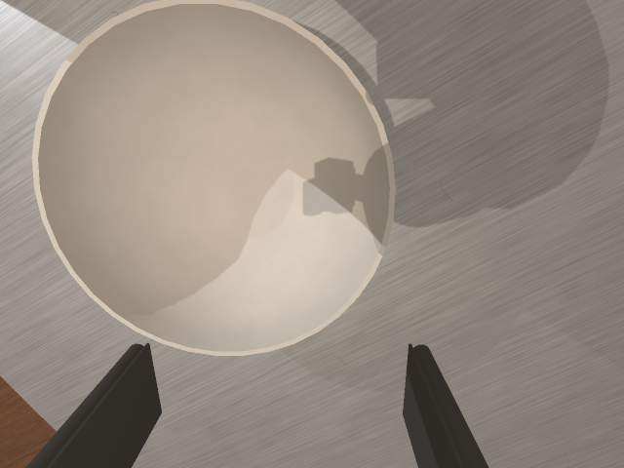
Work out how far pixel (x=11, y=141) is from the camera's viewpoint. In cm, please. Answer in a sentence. Measured from the camera, pixel (x=11, y=141) is 22.4 centimetres away.
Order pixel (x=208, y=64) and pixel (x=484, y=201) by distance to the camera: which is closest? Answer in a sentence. Of pixel (x=484, y=201) and pixel (x=208, y=64), the one nearer the lens is pixel (x=208, y=64).
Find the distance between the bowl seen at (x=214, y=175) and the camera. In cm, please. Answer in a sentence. The range from the camera to the bowl seen at (x=214, y=175) is 22.6 centimetres.
